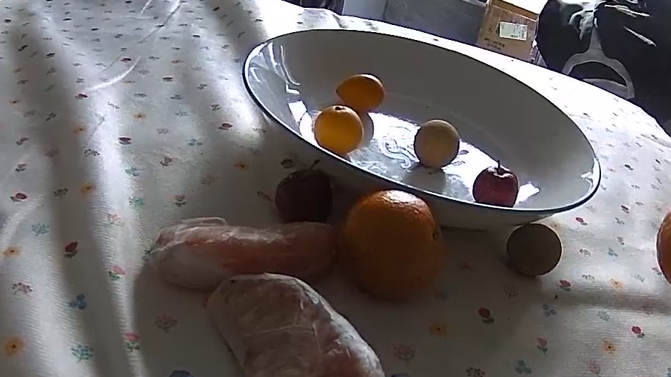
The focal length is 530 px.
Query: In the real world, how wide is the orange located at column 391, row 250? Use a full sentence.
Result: The span of the orange located at column 391, row 250 from edge to edge is 3.7 cm.
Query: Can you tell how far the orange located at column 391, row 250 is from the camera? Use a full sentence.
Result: Relative to the camera, the orange located at column 391, row 250 sits at a depth of 18.9 cm.
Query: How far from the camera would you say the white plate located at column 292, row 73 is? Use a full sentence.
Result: From the viewpoint of this photo, the white plate located at column 292, row 73 is 30.5 cm away.
